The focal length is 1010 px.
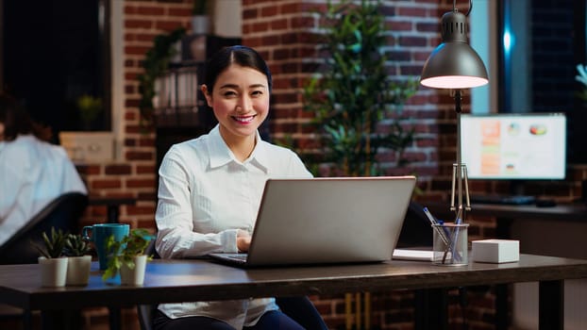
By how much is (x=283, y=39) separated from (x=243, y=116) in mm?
2272

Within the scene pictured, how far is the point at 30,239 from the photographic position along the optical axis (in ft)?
15.1

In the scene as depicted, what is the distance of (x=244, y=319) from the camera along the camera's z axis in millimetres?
2541

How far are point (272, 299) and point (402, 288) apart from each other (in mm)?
549

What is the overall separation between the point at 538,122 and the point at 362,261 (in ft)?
8.12

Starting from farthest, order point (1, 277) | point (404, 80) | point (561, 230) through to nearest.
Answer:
point (404, 80), point (561, 230), point (1, 277)

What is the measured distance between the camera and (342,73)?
4.71m

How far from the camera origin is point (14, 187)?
4922mm

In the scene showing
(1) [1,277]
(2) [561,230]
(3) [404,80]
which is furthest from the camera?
(3) [404,80]

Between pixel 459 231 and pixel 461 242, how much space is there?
28 millimetres

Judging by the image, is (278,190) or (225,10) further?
(225,10)

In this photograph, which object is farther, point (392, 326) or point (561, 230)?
point (392, 326)

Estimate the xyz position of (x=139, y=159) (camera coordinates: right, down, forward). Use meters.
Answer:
(-0.91, -0.03, 5.94)

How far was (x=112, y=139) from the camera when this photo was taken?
5.94 metres

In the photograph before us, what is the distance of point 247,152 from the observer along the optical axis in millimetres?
2771

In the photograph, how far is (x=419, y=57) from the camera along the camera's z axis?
5.12 metres

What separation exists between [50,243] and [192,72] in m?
3.25

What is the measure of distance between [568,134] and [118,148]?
2595 millimetres

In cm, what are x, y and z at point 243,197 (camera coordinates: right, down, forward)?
(-13, 9, 270)

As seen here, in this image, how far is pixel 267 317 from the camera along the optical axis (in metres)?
2.57

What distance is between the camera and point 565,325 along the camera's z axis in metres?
4.33

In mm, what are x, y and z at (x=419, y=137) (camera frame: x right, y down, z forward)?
(636, -141, 5098)

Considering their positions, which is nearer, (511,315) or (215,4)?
(511,315)
